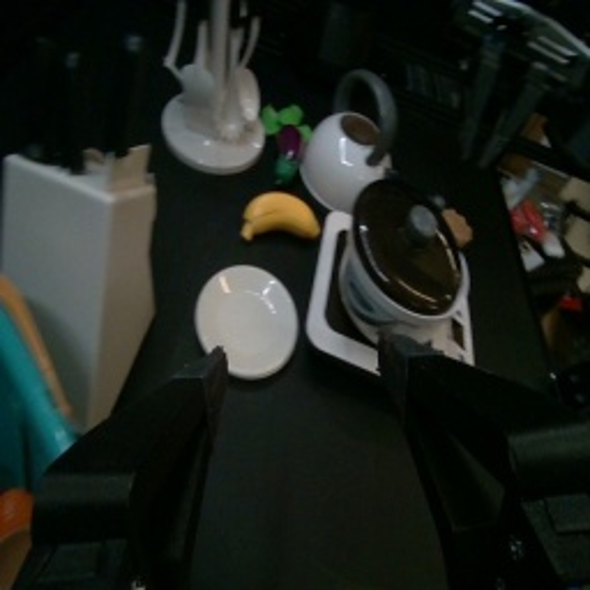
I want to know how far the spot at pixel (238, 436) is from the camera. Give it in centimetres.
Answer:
29.8
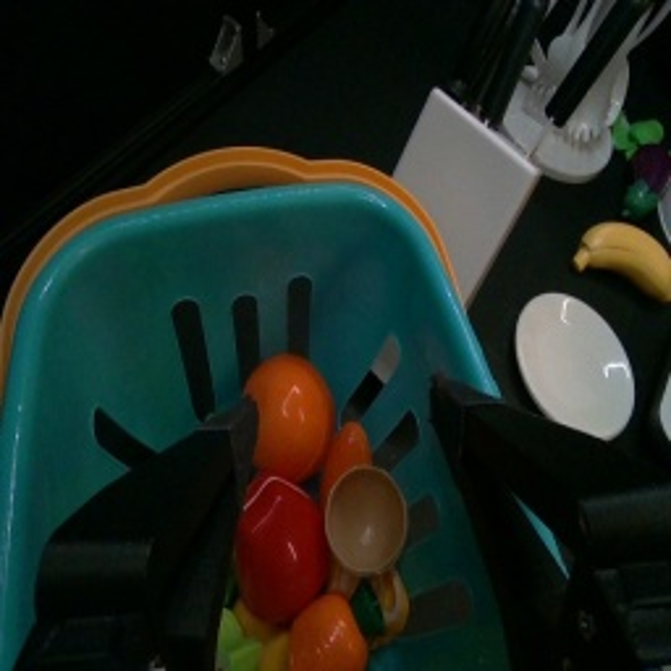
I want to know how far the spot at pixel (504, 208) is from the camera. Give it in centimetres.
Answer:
24.3
